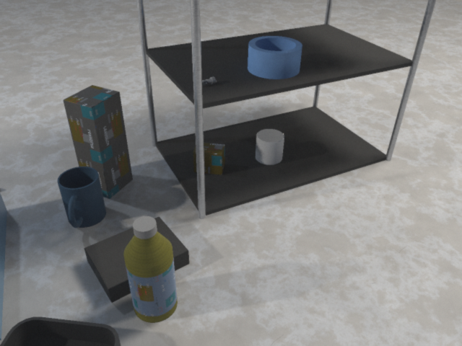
Tell me if the mug at (82, 197) is nearer to the camera than 970 mm. Return a boolean.
true

the box at (100, 135) vs the spot at pixel (299, 111), which is further away
the spot at pixel (299, 111)

Find the distance between the spot at pixel (177, 149) and the camera. Roughly is fine.
986 mm

What is the distance between the camera and the cylinder at (269, 146)? Roughly is fine.
910 mm

depth from camera for the spot at pixel (284, 184)
Roughly is fine.
878 mm

